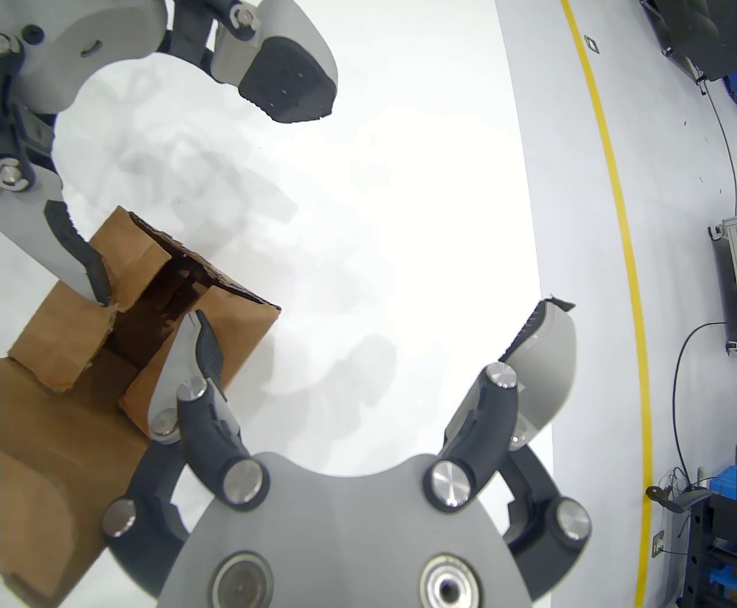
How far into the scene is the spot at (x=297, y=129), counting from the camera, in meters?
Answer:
0.234 m.
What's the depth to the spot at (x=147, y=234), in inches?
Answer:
5.3 in.
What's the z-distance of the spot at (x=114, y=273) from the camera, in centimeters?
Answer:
12.9 cm.
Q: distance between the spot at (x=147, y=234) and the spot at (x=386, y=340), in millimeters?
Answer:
174 mm.
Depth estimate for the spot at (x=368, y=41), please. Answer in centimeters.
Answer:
26.5 cm.
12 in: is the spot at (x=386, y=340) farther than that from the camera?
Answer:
No.
